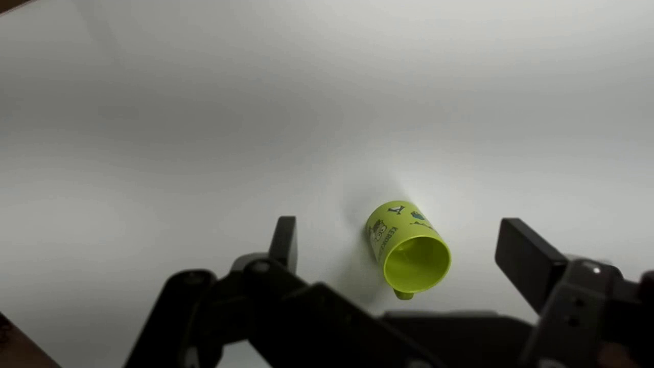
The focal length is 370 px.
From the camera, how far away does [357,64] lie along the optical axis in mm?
432

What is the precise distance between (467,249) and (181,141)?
430 millimetres

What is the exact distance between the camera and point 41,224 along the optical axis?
46.2cm

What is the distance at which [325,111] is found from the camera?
450 millimetres

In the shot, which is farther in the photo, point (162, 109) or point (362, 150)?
point (362, 150)

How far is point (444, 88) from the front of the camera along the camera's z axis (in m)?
0.46

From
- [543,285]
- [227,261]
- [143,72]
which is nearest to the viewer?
[543,285]

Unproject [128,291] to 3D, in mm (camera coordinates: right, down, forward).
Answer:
(-277, 146, 518)

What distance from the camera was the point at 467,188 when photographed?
52.3 cm

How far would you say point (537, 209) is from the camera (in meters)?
0.55

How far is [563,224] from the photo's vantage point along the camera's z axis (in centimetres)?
57.2

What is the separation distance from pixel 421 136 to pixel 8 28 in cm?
45.9

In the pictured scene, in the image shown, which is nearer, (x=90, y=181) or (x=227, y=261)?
(x=90, y=181)

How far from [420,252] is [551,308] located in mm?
423

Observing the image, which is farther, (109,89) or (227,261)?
(227,261)

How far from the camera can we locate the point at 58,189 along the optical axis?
1.467 ft

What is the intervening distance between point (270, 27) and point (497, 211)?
0.40 m

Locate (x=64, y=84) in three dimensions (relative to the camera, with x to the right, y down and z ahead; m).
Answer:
(-0.283, -0.108, 0.401)

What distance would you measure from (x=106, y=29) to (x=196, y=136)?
5.42 inches

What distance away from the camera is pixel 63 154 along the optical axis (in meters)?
0.43

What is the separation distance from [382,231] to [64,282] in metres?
0.43

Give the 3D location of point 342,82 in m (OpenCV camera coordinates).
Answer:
(0.016, -0.121, 0.438)

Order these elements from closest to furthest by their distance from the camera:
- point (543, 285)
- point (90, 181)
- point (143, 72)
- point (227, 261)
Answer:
point (543, 285), point (143, 72), point (90, 181), point (227, 261)
